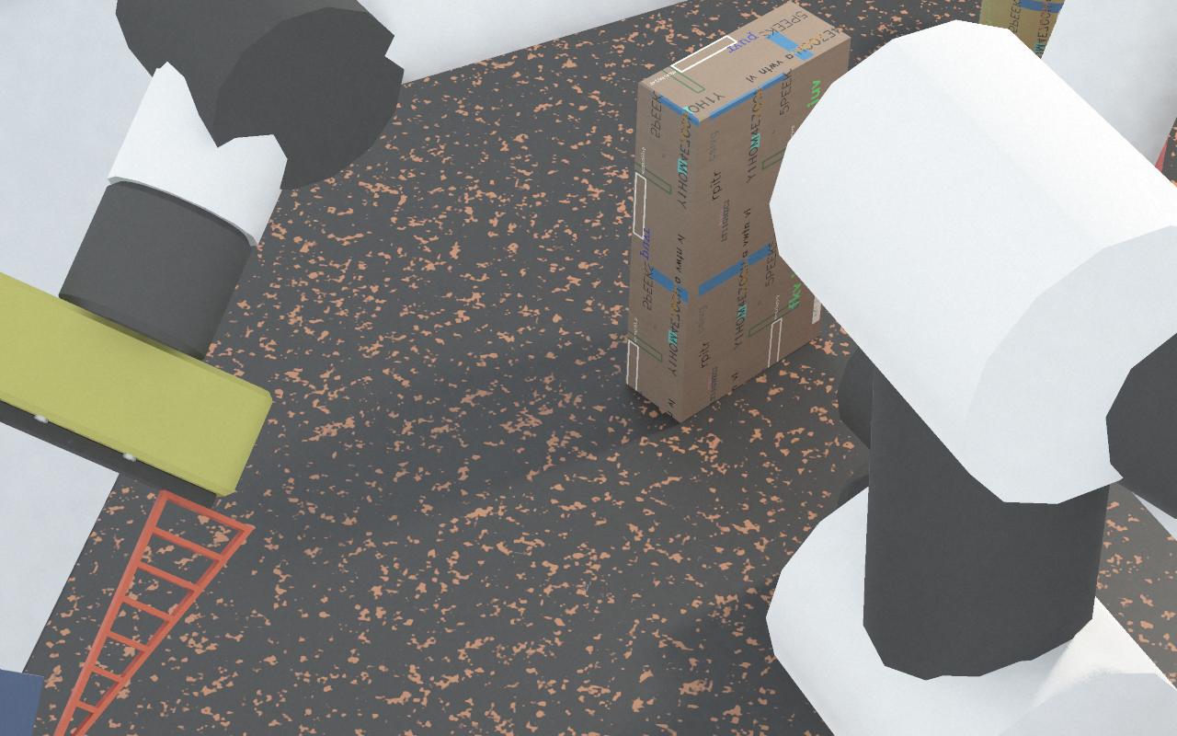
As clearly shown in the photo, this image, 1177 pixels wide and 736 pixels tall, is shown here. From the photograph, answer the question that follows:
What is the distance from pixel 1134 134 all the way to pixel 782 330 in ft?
0.97

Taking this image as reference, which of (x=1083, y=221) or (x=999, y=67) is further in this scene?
(x=999, y=67)

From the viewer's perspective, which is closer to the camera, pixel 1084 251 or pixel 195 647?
pixel 1084 251

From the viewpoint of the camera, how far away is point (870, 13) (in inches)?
63.07

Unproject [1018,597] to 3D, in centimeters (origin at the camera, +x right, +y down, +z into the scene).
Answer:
(14.6, 7.8, 94.6)

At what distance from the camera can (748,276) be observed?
131.5cm

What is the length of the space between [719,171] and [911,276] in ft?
1.34

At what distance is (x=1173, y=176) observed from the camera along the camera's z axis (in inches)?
58.85

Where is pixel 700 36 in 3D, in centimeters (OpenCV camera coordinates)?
(6.3, -18.8, 158.1)

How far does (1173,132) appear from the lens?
152.3 cm

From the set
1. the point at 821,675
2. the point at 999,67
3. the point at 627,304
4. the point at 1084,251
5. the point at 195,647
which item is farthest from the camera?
the point at 627,304

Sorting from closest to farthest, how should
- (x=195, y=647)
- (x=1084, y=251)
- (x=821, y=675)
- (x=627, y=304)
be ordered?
1. (x=1084, y=251)
2. (x=821, y=675)
3. (x=195, y=647)
4. (x=627, y=304)

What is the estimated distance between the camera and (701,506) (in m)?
1.30

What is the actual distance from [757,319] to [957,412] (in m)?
0.50

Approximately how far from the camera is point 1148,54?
108.4cm

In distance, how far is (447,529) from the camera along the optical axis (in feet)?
4.22

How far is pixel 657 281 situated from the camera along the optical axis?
130.1 cm

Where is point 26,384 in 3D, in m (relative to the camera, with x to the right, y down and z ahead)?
(-0.199, 0.006, 0.986)

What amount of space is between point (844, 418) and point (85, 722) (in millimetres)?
387

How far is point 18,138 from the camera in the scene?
2.87m

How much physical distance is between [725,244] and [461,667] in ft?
0.76

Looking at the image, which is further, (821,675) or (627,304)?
(627,304)

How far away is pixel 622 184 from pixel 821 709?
49.5 centimetres
